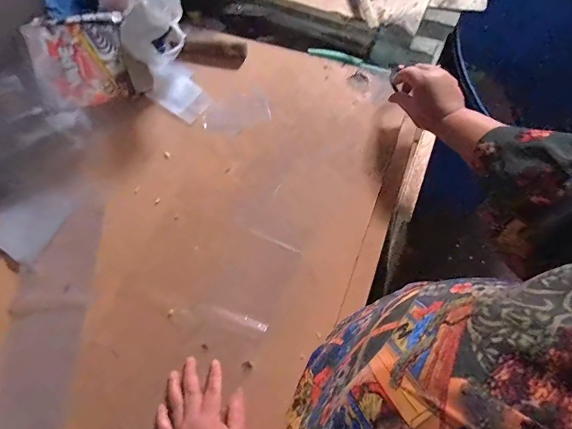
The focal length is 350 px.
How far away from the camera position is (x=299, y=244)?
1.715 ft

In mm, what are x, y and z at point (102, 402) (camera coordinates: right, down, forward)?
(-233, 238, 441)

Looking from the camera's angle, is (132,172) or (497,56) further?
(497,56)

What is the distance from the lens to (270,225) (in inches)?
21.04

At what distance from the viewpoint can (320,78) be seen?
1.991 ft

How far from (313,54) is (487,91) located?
33.58 inches

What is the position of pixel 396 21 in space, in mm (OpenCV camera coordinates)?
(197, -343, 618)

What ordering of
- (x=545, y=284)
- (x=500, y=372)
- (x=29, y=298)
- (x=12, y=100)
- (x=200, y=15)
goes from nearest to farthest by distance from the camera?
(x=500, y=372) < (x=545, y=284) < (x=29, y=298) < (x=12, y=100) < (x=200, y=15)

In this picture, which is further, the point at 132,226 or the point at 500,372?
the point at 132,226

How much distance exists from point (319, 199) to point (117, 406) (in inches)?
15.40

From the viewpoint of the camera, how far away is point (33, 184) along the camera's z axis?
54.9 cm

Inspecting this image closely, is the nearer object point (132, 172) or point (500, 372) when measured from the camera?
point (500, 372)

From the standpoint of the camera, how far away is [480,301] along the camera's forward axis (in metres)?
0.202

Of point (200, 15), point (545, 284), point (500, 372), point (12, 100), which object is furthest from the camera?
point (200, 15)

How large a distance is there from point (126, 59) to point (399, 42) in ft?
1.569

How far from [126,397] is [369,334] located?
0.369m

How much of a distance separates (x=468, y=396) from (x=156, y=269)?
0.450 metres

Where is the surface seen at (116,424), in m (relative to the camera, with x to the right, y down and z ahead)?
(-0.214, 0.265, 0.439)

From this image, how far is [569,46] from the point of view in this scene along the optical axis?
0.918 meters

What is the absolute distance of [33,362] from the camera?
500 millimetres

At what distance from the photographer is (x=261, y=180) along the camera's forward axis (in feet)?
1.807

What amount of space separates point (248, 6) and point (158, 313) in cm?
57.0

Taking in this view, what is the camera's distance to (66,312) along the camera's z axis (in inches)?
19.85
